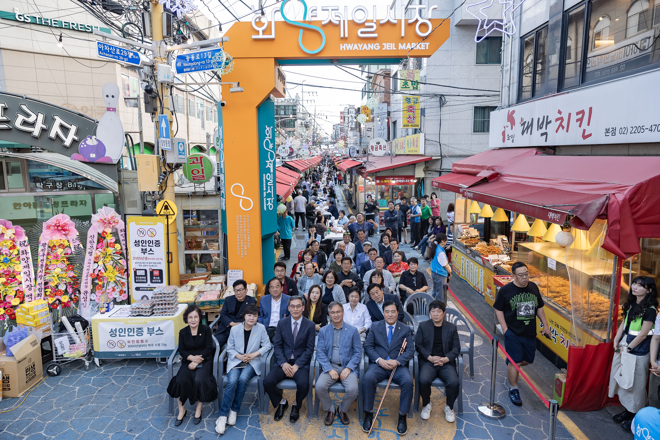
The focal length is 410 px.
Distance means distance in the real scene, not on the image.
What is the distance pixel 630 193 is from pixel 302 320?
437 centimetres

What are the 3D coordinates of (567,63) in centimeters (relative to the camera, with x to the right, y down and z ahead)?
(488, -322, 838)

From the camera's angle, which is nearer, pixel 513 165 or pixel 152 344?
pixel 152 344

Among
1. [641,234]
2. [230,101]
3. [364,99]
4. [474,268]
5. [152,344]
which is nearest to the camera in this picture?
[641,234]

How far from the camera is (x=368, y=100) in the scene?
2497cm

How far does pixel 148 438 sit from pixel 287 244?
8722 mm

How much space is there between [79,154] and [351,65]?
604 cm

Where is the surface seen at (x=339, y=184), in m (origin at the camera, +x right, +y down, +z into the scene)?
(1.07, -4.21, 47.78)

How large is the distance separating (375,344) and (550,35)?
310 inches

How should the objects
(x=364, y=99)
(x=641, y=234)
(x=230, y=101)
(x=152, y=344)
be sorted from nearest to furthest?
(x=641, y=234) < (x=152, y=344) < (x=230, y=101) < (x=364, y=99)

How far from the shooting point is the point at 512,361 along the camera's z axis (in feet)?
18.1

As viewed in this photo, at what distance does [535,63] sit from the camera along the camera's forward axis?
9.67 meters

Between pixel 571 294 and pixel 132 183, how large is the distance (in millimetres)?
9211

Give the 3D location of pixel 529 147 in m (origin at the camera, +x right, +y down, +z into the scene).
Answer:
(4.66, -1.70, 9.50)

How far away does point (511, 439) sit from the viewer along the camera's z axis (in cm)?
484

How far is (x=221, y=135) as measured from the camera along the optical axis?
28.6ft

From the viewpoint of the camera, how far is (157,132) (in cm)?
766

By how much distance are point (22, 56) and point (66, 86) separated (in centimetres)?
163

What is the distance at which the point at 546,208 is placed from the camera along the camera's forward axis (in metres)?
5.45

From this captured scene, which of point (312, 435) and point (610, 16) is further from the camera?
point (610, 16)

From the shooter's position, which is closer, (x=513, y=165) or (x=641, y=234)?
(x=641, y=234)

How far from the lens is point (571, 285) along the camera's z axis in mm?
5344

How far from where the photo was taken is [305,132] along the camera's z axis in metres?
72.1
